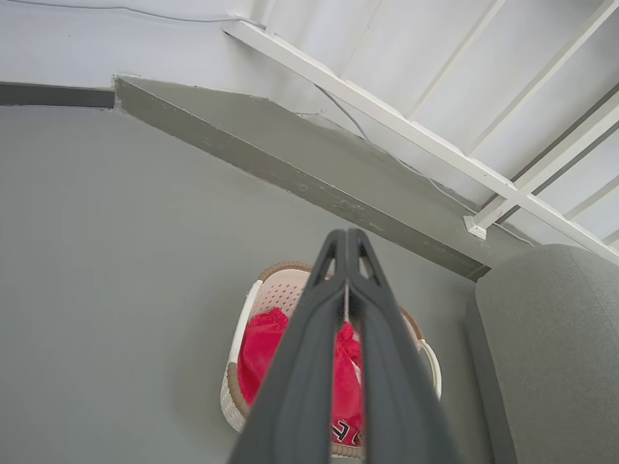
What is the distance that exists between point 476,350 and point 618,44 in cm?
89.1

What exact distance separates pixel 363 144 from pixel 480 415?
77.2 cm

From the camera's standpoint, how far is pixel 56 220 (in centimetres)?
51.5

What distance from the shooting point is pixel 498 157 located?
3.293ft

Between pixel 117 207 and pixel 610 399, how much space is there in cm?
82.6

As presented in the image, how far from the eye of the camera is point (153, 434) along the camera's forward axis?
404mm

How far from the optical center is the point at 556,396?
45.0cm

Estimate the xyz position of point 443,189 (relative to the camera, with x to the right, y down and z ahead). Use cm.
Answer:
(45.4, -14.7, 103.6)

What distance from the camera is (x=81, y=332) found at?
1.443ft

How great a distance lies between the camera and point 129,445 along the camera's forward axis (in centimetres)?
38.7

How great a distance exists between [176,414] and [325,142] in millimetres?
715

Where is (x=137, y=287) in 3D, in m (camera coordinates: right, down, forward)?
(-0.267, 0.086, 0.508)

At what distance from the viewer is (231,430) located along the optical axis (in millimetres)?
440

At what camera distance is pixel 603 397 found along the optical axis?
0.40 meters

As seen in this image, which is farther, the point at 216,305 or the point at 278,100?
the point at 278,100

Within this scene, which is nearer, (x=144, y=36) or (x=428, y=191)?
(x=144, y=36)

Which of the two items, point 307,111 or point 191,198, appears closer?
point 191,198

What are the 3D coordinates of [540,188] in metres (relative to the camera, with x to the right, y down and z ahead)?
(0.802, -0.151, 1.018)

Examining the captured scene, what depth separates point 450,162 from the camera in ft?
2.63

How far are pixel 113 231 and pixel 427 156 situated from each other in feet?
2.95

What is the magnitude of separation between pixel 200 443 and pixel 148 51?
71.7cm
